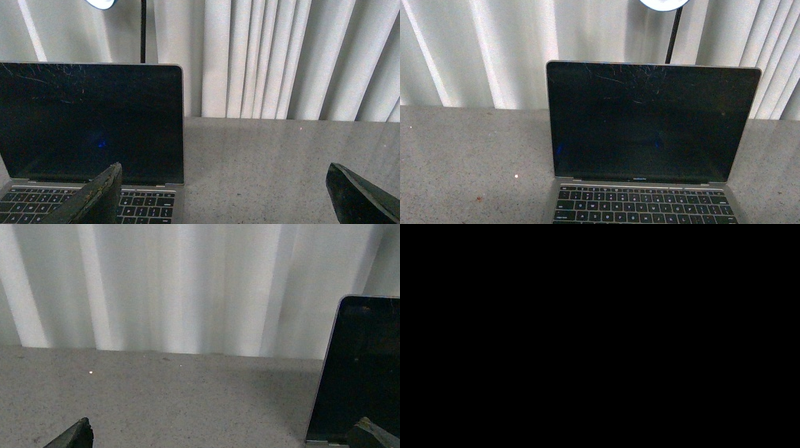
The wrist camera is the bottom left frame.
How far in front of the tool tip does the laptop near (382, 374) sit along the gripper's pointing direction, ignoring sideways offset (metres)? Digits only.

0.243

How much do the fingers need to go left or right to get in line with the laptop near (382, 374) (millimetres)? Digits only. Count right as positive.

221

